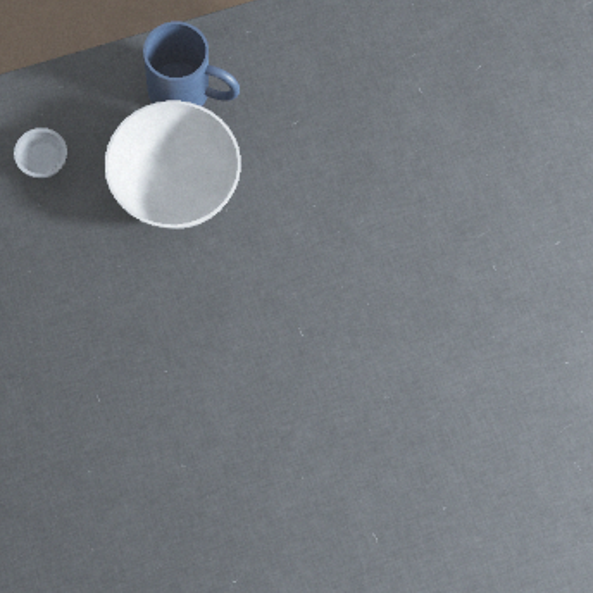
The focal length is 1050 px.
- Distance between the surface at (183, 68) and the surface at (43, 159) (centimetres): 18.2 cm
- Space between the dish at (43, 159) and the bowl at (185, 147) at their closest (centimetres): 5.3 cm
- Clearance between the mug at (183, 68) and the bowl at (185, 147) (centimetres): 0.6 cm
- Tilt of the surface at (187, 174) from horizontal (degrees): 0°
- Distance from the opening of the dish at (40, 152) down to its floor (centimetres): 1.5 cm
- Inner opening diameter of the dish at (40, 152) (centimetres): 4.7 cm
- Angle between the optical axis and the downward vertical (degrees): 16°
